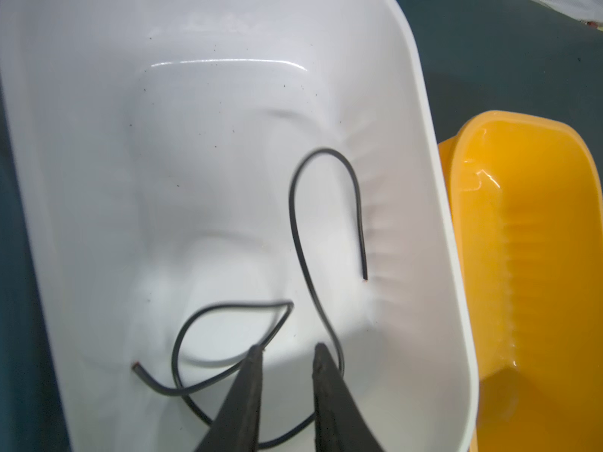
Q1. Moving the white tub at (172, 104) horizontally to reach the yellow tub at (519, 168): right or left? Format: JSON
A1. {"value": "right"}

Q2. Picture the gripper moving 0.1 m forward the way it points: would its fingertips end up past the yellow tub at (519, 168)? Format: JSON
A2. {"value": false}

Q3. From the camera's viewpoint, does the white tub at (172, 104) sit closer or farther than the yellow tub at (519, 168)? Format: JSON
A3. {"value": "closer"}

